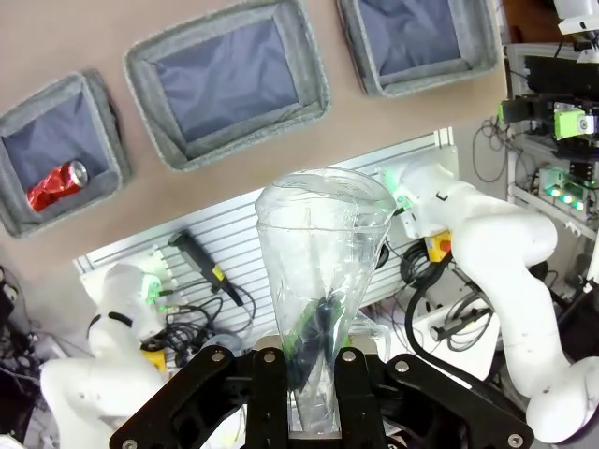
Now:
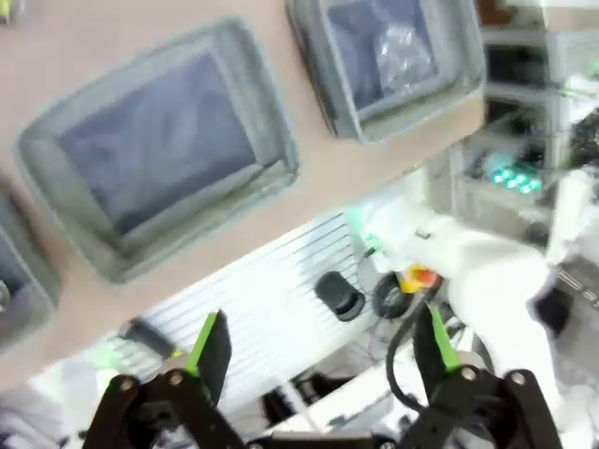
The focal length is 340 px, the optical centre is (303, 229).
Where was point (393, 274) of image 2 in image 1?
[423, 242]
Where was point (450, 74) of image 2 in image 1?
[471, 58]
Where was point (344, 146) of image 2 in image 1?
[373, 102]
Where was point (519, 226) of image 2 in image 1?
[570, 249]
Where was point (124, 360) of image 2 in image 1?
[169, 271]
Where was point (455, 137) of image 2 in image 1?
[479, 114]
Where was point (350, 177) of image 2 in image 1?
[377, 130]
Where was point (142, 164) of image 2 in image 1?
[213, 91]
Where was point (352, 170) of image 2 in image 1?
[379, 125]
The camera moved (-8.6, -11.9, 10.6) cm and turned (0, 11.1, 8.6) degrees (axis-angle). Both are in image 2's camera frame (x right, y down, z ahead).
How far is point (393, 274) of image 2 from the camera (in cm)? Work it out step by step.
Match in image 1: (423, 242)
Lens distortion: small
With the camera's turn undone = (423, 242) rotated by (0, -11.1, -8.6) degrees = (354, 229)
Parallax in y = 229 - 274 = -45 px
Pixels from centre = 229 - 229 = 0 px
Depth = (focal length * move down - pixels from centre * move ahead) / parallax = (340 * (-11.9) - 0 * 10.6) / (-45) = (-4046 - 0) / (-45) = -4046 / (-45) = 89.9 cm
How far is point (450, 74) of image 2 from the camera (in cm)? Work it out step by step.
Match in image 1: (471, 58)
Lens distortion: too large to triangulate
Depth ~ 52.5 cm
